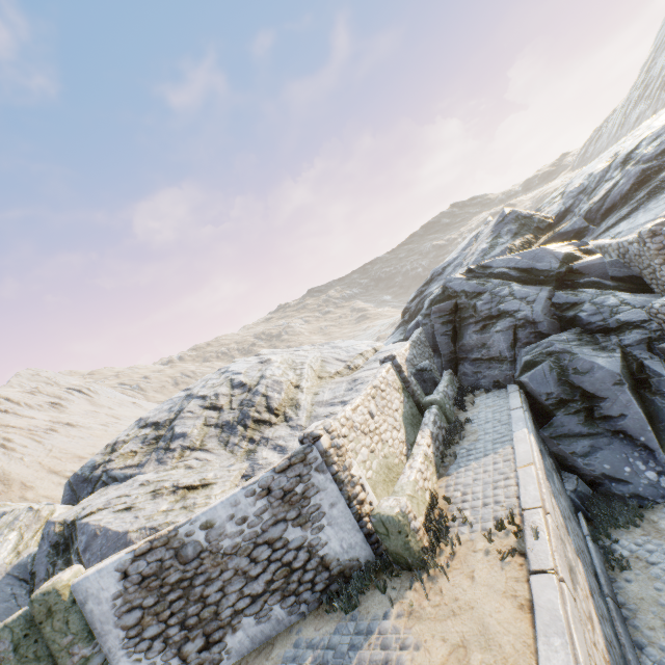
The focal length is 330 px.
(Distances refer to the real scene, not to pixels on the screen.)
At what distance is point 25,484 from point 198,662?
34.1 meters

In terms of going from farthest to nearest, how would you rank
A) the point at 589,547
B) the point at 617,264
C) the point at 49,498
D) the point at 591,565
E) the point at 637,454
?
the point at 49,498, the point at 617,264, the point at 637,454, the point at 589,547, the point at 591,565

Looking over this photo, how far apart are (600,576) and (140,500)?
12.2 metres

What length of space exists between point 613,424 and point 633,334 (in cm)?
282

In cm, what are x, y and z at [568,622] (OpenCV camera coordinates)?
(313, 384, 440)

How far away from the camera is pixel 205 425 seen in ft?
48.8

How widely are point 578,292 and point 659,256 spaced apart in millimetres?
2554

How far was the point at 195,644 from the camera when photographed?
264 inches

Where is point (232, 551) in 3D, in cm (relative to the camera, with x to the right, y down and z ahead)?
(-208, 455, 691)

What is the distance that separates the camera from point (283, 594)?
6938mm

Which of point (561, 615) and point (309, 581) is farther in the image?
point (309, 581)

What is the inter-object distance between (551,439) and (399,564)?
22.2ft

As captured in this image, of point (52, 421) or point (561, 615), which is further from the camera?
point (52, 421)

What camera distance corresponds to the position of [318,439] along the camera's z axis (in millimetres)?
7180

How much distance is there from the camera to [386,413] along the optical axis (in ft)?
33.9

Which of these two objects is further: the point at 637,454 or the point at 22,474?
the point at 22,474

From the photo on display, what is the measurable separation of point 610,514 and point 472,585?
6.45 m

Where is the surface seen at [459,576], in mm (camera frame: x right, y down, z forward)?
(2265, 4337, 5918)

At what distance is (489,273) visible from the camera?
14.5 m

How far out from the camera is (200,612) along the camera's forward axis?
6762 mm

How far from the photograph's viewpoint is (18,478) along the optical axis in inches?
1179

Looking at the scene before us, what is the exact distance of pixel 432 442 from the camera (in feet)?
33.0

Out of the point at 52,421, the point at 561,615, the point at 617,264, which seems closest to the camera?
the point at 561,615
